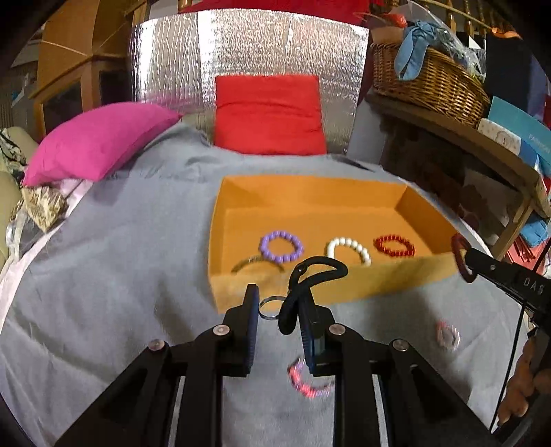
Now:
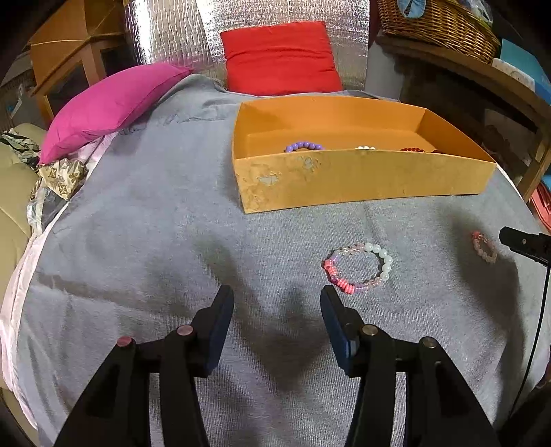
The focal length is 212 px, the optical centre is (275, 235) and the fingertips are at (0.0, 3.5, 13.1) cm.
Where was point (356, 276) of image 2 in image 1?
[317, 381]
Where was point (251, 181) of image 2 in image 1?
[226, 294]
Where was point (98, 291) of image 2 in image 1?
[78, 360]
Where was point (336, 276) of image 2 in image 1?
[299, 382]
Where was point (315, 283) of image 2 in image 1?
[281, 387]
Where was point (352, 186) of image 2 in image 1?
[323, 294]
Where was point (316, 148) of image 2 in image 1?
[292, 242]
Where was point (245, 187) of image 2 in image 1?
[220, 297]
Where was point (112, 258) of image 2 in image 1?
[90, 329]
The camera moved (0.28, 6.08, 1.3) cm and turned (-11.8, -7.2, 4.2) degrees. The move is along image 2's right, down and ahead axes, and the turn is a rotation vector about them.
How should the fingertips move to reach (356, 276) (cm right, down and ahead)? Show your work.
Match in image 1: (317, 381)
Lens distortion: too large to triangulate
Depth by eye ≈ 16.0 cm
Right of the camera ≈ 6.6 cm
Down from the camera ≈ 3.3 cm
Offset = (right, down, depth) − fingertips = (6.6, 3.3, 16.0) − (0.0, 3.5, 13.1) = (6.6, -0.2, 2.9) cm
Between the fingers? no
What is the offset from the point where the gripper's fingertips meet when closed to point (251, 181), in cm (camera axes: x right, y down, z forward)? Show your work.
Match in image 1: (226, 294)
Lens distortion: small
Without the rotation = (226, 294) rotated by (11.8, 7.2, -4.2) degrees = (257, 250)
Shift in y = 250 − 181 = 69 px
Pixels from centre = 250 − 235 = 15 px
Depth = (focal length × move down − pixels from centre × move ahead) / shift = (212 × 6.08 − 15 × 1.3) / 69 = (1288.96 − 19.5) / 69 = 1269.46 / 69 = 18.4 cm
Right of the camera ≈ -2.1 cm
Down from the camera ≈ -4.9 cm
Offset = (right, down, depth) − fingertips = (-2.1, -4.9, 18.4) − (0.0, 3.5, 13.1) = (-2.1, -8.4, 5.3) cm
Between the fingers? no
